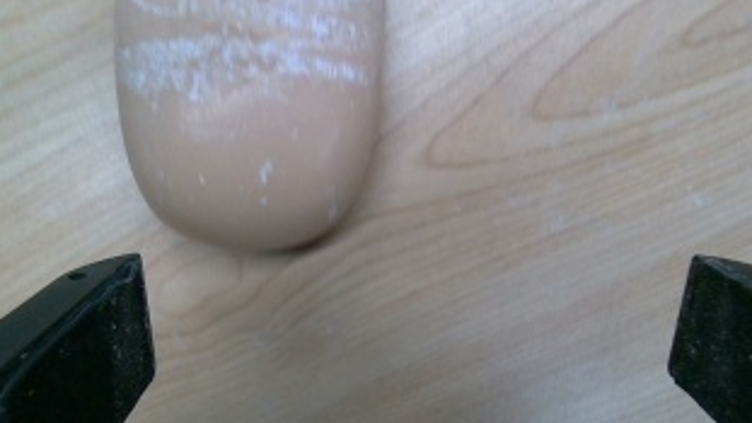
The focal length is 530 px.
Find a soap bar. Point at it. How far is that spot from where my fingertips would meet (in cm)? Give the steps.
Where the fingertips would meet: at (400, 298), depth ≈ 11.4 cm
Soap bar: at (250, 107), depth ≈ 10.3 cm
Ahead = object depth - fingertip depth = 10.3 - 11.4 = -1.1 cm
Right of the fingertips ≈ -3.0 cm
Down from the fingertips ≈ -3.8 cm
Total distance = √(ahead² + right² + down²) = √((-1.1)² + (-3.0)² + (-3.8)²) = 5.0 cm
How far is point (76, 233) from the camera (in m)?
0.14
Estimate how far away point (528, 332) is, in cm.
13.3
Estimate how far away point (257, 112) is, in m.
0.10
